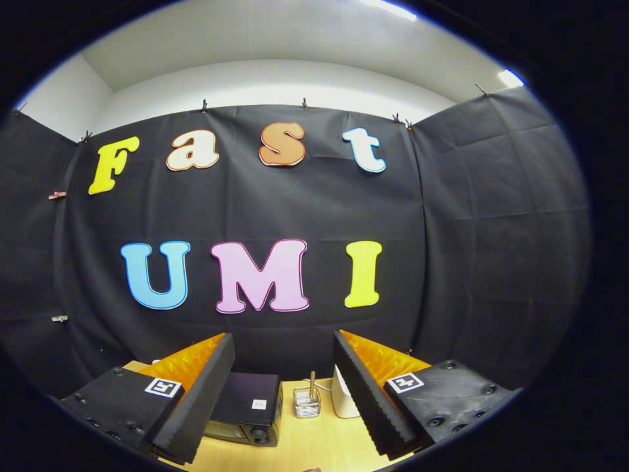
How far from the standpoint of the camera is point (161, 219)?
69.1cm

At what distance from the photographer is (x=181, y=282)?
69.2 centimetres

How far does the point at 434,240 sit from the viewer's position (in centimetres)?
92.5

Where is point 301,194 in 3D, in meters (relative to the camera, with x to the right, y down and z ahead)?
(-0.049, -0.186, 0.823)

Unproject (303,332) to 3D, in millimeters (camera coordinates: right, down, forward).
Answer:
(-35, 439, 780)

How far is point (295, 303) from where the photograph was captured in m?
0.785

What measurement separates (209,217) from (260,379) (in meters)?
0.657

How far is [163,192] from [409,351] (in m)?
1.469

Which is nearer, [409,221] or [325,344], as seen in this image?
[325,344]

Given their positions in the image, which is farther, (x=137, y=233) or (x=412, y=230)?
(x=412, y=230)

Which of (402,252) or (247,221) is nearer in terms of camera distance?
(247,221)

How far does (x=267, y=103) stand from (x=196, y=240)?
810 millimetres

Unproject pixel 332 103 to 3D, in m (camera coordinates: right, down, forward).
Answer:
(0.126, -0.803, 0.929)

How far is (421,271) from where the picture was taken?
0.946 m

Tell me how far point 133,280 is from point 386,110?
1.649 metres

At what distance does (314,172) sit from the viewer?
0.846 meters

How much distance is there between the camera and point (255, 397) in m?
0.343

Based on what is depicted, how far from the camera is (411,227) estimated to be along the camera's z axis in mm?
947

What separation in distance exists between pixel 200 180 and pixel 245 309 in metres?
0.609

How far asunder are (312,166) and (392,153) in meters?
0.447

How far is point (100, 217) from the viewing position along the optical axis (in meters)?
0.599
